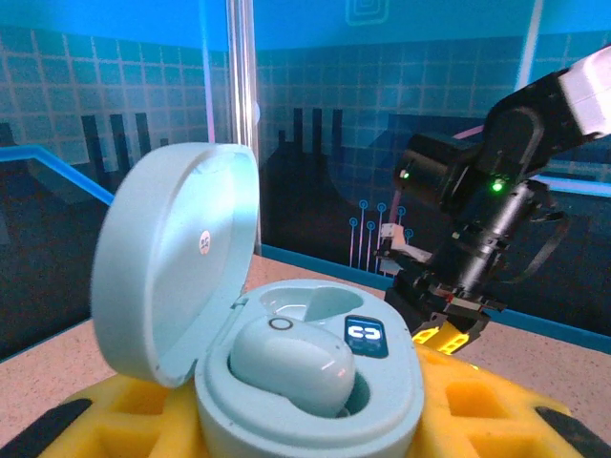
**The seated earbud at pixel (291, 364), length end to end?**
0.8 in

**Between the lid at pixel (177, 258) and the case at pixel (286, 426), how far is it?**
1.4 in

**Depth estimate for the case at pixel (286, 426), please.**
1.9 in

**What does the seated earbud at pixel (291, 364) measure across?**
0.5 in

